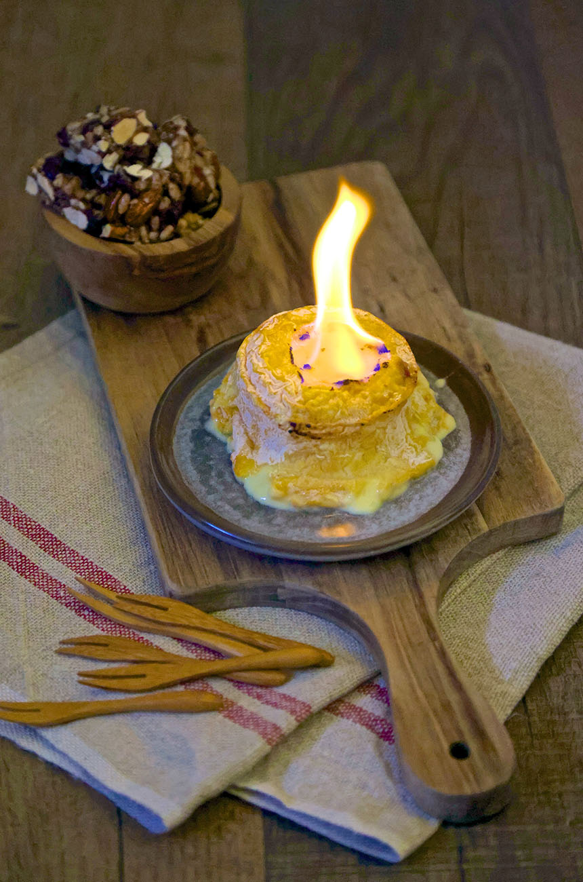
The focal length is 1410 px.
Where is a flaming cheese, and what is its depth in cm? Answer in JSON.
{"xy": [327, 394], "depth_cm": 73.4}
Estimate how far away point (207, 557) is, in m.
0.75
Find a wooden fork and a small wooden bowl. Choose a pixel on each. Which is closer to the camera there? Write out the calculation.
Wooden fork: pixel (193, 618), depth ≈ 73.7 cm
Small wooden bowl: pixel (148, 263), depth ≈ 84.1 cm
Compare the depths: 73.7 < 84.1
Closer: wooden fork
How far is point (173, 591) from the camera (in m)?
0.74
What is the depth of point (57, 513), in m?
0.81
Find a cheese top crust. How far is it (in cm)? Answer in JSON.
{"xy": [321, 401], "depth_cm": 73.3}
